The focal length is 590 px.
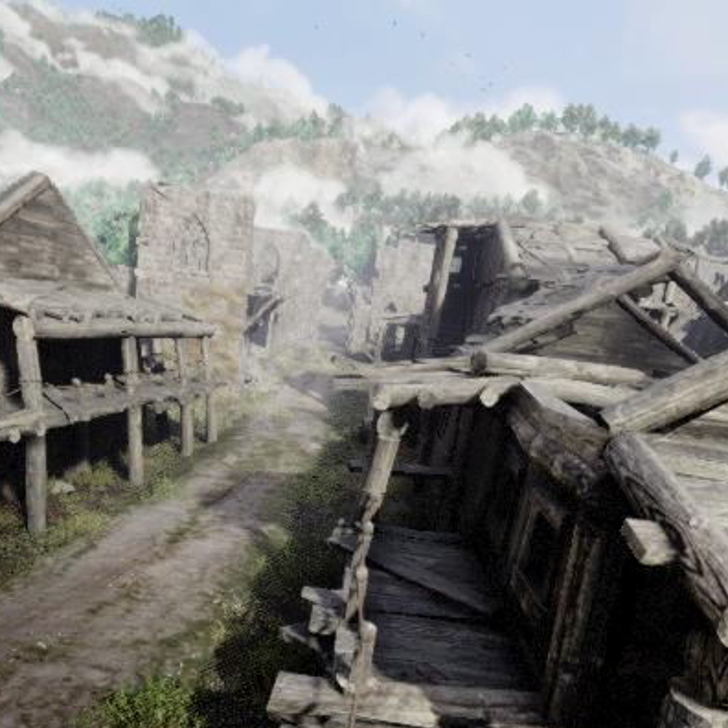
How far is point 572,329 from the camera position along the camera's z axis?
50.0 ft

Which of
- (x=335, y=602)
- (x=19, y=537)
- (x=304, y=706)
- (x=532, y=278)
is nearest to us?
(x=304, y=706)

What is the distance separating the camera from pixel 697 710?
3.74 m

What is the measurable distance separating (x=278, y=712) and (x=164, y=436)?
68.1 ft

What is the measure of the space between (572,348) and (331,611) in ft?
48.1

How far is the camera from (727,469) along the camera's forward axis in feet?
18.8

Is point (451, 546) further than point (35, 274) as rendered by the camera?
No

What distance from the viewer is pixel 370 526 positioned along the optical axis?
8932mm

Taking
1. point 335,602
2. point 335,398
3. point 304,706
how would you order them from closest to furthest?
point 304,706, point 335,602, point 335,398

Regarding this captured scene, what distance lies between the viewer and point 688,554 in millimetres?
4165

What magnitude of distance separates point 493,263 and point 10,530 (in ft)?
71.1

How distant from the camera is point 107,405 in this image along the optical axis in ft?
53.3

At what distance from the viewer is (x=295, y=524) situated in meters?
16.5

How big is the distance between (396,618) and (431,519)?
959cm

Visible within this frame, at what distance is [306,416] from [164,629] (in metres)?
22.2

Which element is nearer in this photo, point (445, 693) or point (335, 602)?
point (445, 693)

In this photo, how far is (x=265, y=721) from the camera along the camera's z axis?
8.02m

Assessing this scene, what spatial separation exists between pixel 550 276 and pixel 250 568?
1595cm

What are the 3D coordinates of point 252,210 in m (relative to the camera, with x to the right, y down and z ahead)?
(-6.33, -8.46, 34.76)

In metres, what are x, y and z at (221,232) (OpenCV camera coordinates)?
(-7.96, -7.10, 33.99)

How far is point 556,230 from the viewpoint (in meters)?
27.1

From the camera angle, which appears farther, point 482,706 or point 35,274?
point 35,274

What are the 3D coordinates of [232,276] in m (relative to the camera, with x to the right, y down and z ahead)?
(-7.46, -4.73, 34.21)
